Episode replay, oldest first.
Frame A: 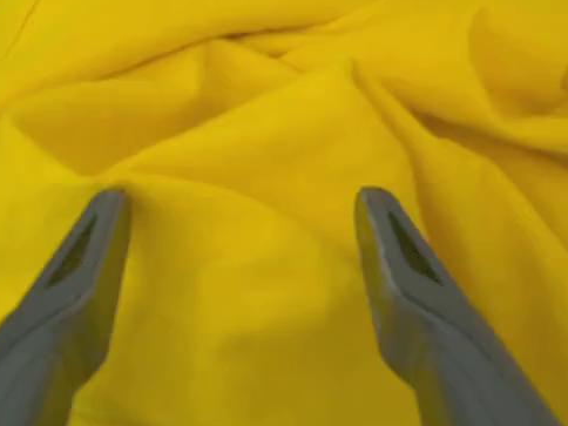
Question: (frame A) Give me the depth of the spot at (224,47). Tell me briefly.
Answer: The camera is 0.171 m from the spot at (224,47).

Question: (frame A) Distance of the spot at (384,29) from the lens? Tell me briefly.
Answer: About 0.169 m from the camera.

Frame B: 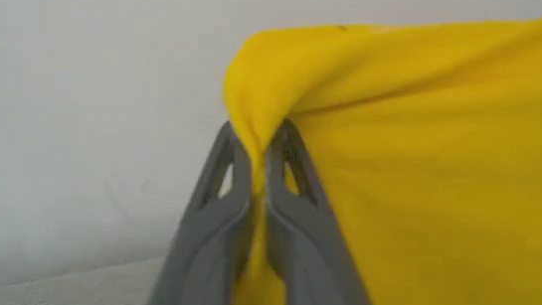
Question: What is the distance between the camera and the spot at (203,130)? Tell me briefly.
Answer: Somewhere near 0.489 m.

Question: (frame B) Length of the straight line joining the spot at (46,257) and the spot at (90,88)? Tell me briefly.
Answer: It comes to 0.223 m.

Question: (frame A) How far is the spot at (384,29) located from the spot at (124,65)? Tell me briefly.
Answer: My estimate is 0.079 m.

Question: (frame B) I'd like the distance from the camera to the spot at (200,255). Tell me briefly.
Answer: 0.074 m, roughly.

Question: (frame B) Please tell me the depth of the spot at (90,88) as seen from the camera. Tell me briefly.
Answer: Somewhere near 0.440 m.

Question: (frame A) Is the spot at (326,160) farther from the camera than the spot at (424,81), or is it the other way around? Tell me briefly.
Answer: That's the spot at (424,81).

